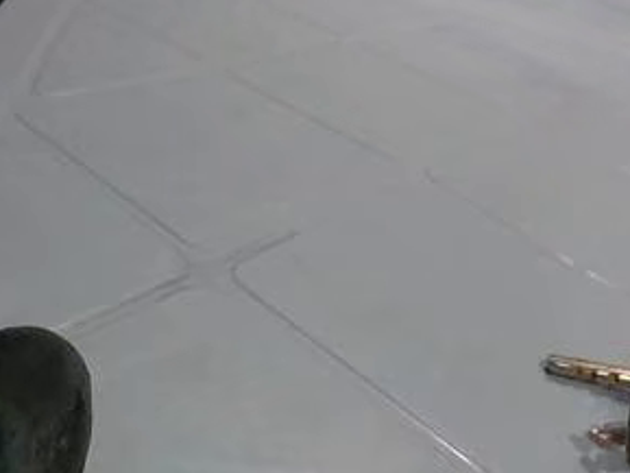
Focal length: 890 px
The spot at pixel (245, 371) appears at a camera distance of 20 centimeters.
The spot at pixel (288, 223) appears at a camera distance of 27 centimeters.
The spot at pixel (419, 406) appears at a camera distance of 20 centimeters.
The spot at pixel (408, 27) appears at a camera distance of 53 centimeters.
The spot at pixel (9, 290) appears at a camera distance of 21 centimeters.
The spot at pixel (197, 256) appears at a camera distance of 24 centimeters.
